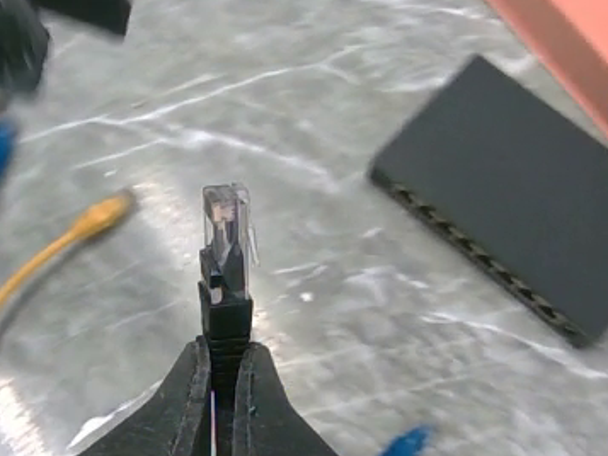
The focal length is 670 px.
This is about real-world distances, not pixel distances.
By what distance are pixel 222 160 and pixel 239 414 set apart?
12.85 inches

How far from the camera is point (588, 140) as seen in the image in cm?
40.6

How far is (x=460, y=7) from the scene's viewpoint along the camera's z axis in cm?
46.8

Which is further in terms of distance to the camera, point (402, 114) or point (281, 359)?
point (402, 114)

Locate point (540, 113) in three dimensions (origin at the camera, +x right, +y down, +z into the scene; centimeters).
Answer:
(13.8, -6.7, 41.1)

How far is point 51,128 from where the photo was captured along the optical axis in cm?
41.7

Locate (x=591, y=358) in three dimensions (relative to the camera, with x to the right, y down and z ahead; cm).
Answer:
(16.2, 7.4, 38.5)

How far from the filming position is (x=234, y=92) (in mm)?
434

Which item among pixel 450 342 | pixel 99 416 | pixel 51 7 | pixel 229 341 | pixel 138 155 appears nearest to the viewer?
pixel 229 341

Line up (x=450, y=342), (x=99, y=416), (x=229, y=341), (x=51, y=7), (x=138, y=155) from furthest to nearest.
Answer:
1. (x=138, y=155)
2. (x=450, y=342)
3. (x=99, y=416)
4. (x=51, y=7)
5. (x=229, y=341)

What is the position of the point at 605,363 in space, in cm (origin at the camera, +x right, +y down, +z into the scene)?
(16.9, 7.7, 38.4)

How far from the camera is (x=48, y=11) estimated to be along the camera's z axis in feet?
0.615

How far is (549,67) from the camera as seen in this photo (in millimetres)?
453

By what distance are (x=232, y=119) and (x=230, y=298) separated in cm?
30.6

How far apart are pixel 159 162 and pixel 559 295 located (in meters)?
0.243

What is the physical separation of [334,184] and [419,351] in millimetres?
112

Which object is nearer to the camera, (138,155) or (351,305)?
(351,305)

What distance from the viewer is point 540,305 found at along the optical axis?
1.255 feet

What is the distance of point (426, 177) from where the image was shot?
391mm

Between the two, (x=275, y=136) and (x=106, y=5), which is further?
(x=275, y=136)

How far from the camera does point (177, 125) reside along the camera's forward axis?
16.65 inches

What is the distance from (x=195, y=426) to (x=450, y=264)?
1.060 ft

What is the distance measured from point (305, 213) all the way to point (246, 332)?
0.272 meters
